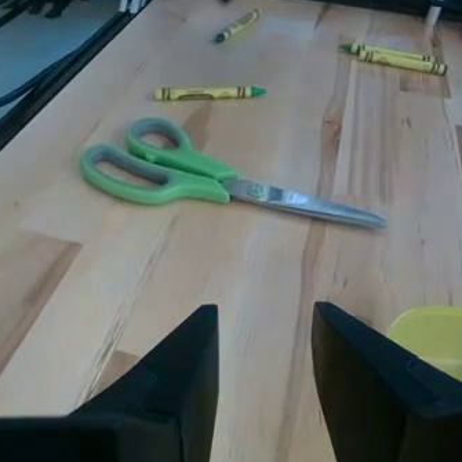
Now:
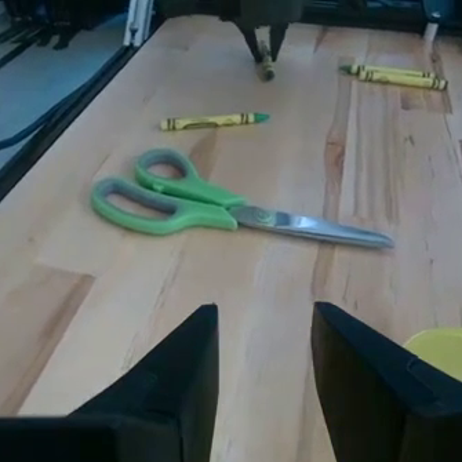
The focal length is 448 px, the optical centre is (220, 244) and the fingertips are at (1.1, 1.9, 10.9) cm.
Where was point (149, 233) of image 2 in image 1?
[139, 203]
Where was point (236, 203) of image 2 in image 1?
[229, 176]
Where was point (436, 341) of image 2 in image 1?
[424, 320]
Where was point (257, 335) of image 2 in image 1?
[246, 309]
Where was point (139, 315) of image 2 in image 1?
[126, 284]
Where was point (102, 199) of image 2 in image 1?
[92, 166]
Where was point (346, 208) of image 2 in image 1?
[340, 187]
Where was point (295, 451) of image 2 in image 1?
[279, 424]
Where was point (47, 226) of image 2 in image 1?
[34, 192]
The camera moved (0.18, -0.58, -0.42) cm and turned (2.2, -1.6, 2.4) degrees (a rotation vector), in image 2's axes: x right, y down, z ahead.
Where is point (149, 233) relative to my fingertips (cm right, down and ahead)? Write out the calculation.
In image 1: (139, 203)
Lens distortion: small
Without the rotation = (139, 203) rotated by (-2.2, 1.6, -2.4) degrees = (151, 224)
Parallax in y = 224 - 233 = -9 px, too small to triangulate
Estimated depth ≈ 28.2 cm
Right of the camera = (x - centre x) * depth / focal length = (149 - 220) * 28.2 / 448 = -4.5 cm
Down from the camera = (y - centre y) * depth / focal length = (233 - 244) * 28.2 / 448 = -0.7 cm
Offset = (right, down, depth) - fingertips = (-4.5, -0.7, 28.2) - (1.1, 1.9, 10.9) = (-5.6, -2.6, 17.3) cm
Would closing now pinch that exact spot? no
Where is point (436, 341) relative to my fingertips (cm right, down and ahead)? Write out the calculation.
In image 1: (424, 320)
Lens distortion: small
Without the rotation = (424, 320) rotated by (-2.2, 1.6, -2.4) degrees = (444, 330)
Parallax in y = 330 - 341 = -11 px
Pixels from centre = 330 - 244 = 86 px
Depth = (focal length * move down - pixels from centre * move ahead) / parallax = (448 * (-0.58) - 86 * (-0.42)) / (-11) = (-259.84 - (-36.12)) / (-11) = -223.72 / (-11) = 20.3 cm
Right of the camera = (x - centre x) * depth / focal length = (436 - 220) * 20.3 / 448 = 9.8 cm
Down from the camera = (y - centre y) * depth / focal length = (341 - 244) * 20.3 / 448 = 4.4 cm
Offset = (right, down, depth) - fingertips = (9.8, 4.4, 20.3) - (1.1, 1.9, 10.9) = (8.7, 2.5, 9.4) cm
Would closing now pinch that exact spot? no
